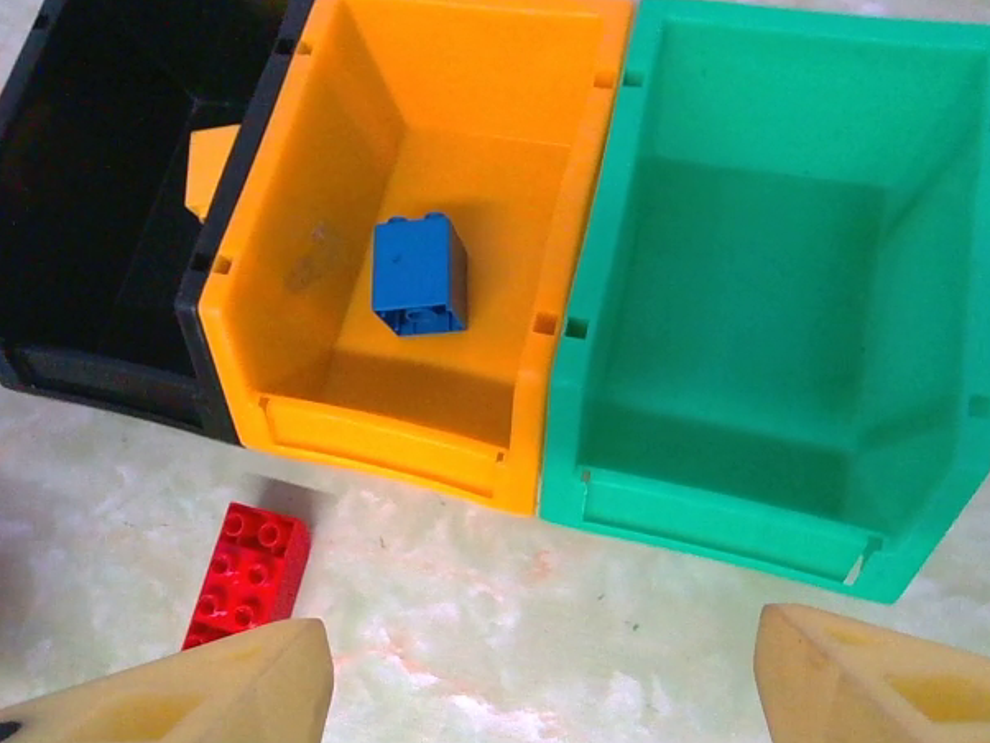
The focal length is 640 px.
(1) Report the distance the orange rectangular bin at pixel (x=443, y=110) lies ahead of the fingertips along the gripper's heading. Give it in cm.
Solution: 24.8 centimetres.
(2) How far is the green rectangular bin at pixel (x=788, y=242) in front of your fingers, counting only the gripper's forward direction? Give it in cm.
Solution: 20.1 centimetres.
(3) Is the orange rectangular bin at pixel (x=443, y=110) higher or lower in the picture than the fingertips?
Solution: Higher.
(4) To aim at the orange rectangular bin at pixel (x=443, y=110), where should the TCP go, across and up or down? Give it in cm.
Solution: Left: 4.1 centimetres and up: 6.6 centimetres.
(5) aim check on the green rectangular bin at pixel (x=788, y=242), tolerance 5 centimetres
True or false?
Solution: False.
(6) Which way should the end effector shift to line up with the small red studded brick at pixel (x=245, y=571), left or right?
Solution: Left.
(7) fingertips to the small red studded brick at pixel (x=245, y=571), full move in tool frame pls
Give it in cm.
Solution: Left: 11.2 centimetres, down: 9.6 centimetres and forward: 12.6 centimetres.
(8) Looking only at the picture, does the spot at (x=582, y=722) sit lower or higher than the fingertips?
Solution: Lower.
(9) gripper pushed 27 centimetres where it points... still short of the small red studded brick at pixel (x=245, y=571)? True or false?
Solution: False.
